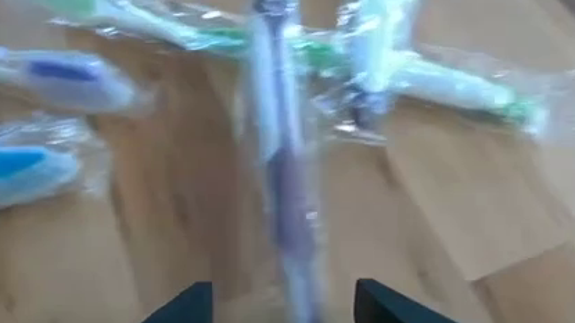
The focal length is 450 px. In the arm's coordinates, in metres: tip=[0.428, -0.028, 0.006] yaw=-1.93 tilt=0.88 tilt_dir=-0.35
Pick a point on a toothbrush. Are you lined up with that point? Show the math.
Toothbrush: pixel (0, 176)
Going straight down, the gripper lands at: (288, 309)
Offset right in the image ≈ -0.075 m
Offset up in the image ≈ 0.029 m
Image right, in the arm's axes = (cos(yaw), sin(yaw)) = (cos(-1.93), sin(-1.93)) = (-0.352, -0.936)
Image up, in the arm's axes = (-sin(yaw), cos(yaw)) = (0.936, -0.352)
Move = offset right × image right + offset up × image up = -0.075 × (-0.352, -0.936) + 0.029 × (0.936, -0.352) = (0.054, 0.060) m
Goal = tip + move = (0.428, -0.028) + (0.054, 0.060) = (0.482, 0.032) m
Length of the move = √(0.054² + 0.060²) = 0.081 m
Lined up (within 0.02 m)? 0.081 ≥ 0.02, so no
